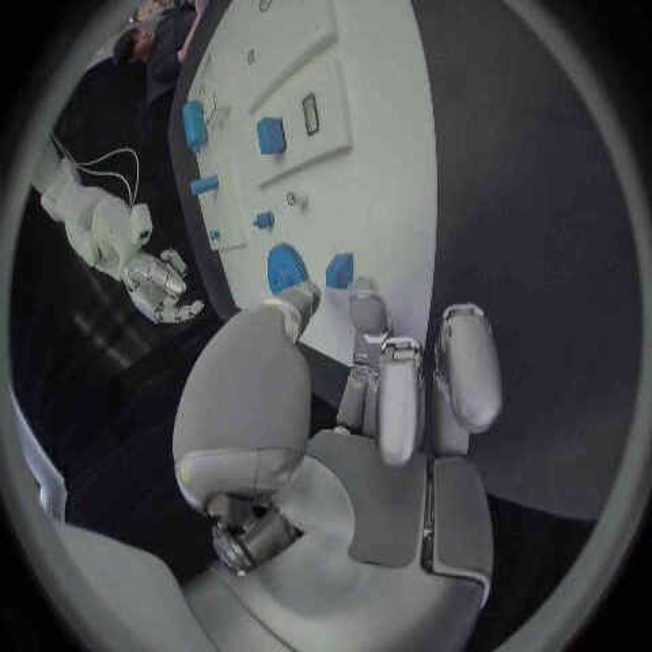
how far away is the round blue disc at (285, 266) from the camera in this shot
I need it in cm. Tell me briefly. 18 centimeters or so.
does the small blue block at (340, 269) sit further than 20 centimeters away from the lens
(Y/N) N
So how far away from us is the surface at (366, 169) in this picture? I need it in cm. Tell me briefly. Roughly 10 centimeters.
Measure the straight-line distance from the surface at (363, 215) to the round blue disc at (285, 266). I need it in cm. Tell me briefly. Just about 9 centimeters.
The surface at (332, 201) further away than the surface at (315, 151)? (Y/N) Y
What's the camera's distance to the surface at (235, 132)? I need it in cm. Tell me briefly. About 15 centimeters.
